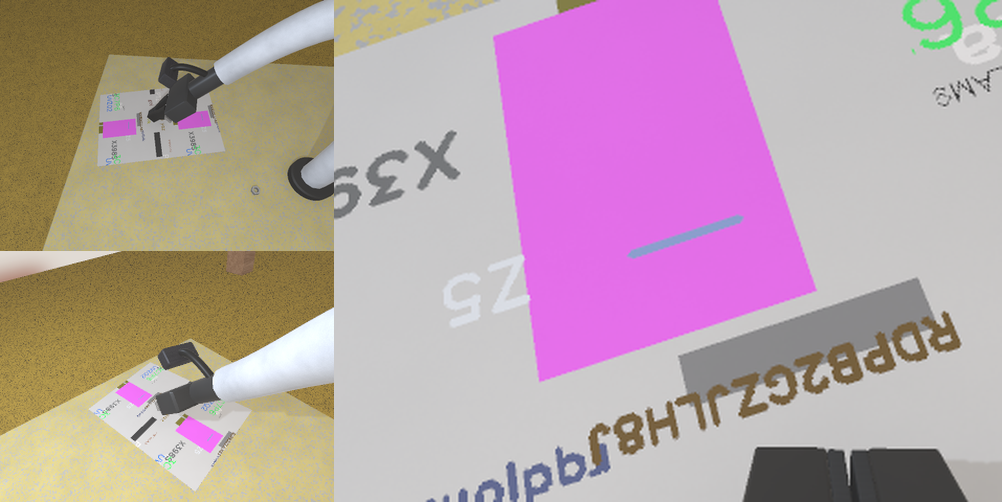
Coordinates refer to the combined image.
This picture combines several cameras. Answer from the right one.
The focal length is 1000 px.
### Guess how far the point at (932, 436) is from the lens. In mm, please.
143 mm

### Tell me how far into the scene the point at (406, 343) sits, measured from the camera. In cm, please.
17.7 cm

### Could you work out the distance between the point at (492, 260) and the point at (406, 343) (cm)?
2.0 cm

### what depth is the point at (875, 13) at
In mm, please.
187 mm

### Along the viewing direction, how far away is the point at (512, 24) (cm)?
21.3 cm

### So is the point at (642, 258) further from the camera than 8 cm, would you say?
Yes

